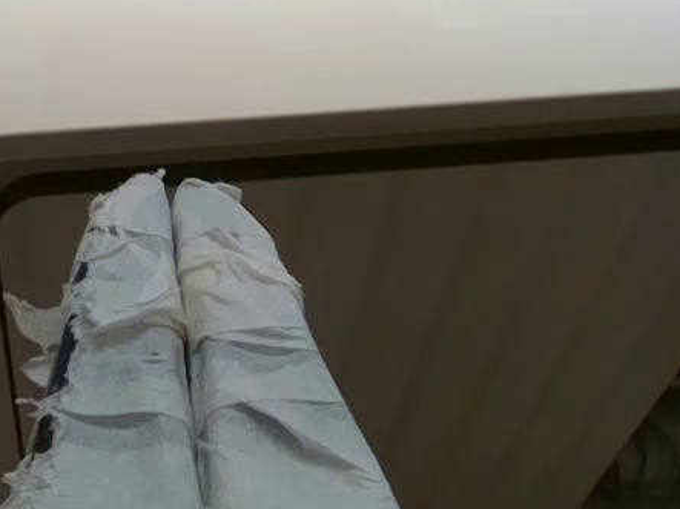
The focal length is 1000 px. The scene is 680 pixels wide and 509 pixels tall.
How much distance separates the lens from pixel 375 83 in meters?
0.46

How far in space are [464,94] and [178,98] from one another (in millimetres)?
124

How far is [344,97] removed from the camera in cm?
44.8

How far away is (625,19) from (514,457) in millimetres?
321

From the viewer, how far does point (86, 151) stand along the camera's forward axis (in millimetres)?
417

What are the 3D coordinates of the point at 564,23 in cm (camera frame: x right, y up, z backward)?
(10.0, 10.8, -50.9)

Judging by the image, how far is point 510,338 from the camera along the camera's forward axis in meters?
0.60

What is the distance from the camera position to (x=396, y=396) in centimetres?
62.7

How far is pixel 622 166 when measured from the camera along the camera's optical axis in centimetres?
51.6

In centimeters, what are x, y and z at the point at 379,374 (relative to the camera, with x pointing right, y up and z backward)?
(2.0, -7.0, -60.2)

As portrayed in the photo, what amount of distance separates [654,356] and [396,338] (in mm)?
169

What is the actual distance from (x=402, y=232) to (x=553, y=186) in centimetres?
7.2

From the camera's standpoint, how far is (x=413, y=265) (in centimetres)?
53.3

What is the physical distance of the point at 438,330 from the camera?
0.58m

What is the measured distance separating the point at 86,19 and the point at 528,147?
21.5 centimetres

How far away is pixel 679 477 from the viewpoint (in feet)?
3.73

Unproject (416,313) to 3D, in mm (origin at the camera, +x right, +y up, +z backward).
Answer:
(38, -32, -564)
